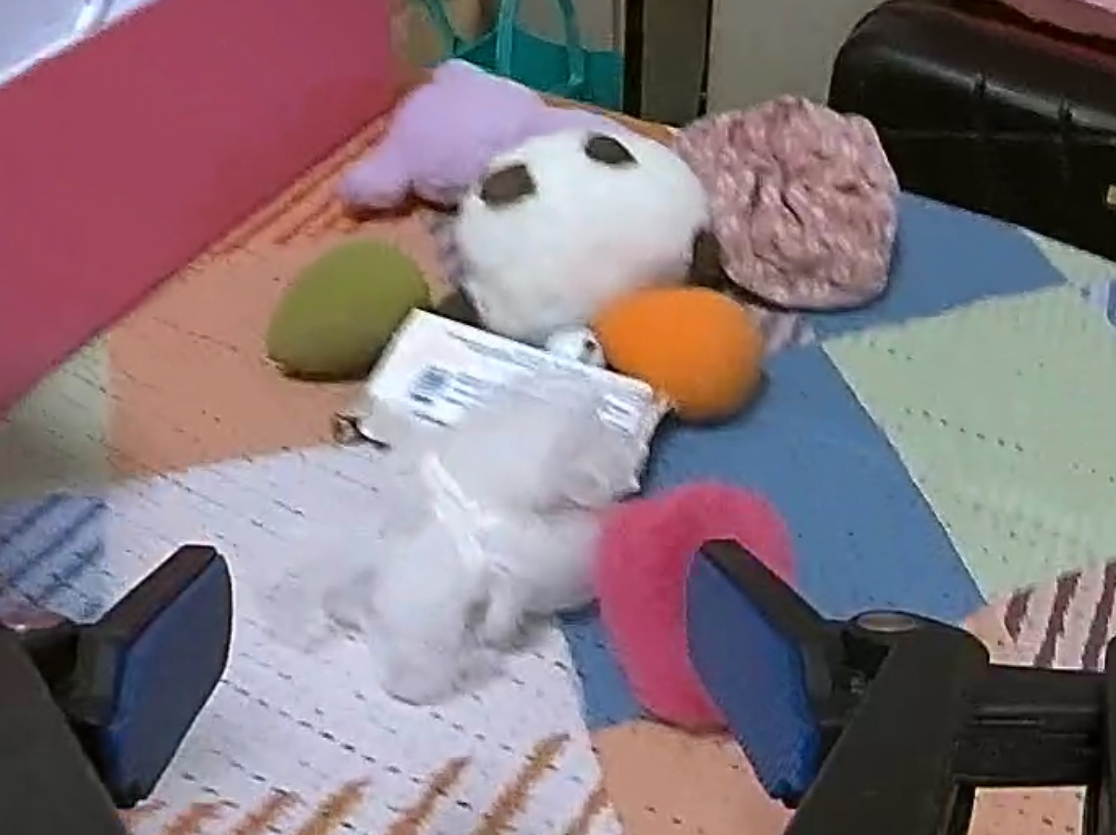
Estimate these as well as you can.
The pink box seen at [83, 164] lands on which side, right or left, if the image is flipped side-to-side? Return JSON.
Answer:
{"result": "right"}
Measuring x from the photo's centre, increasing to the left, is the pink box seen at [83, 164]'s horizontal error negative or positive? Return JSON.
Answer:
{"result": "positive"}
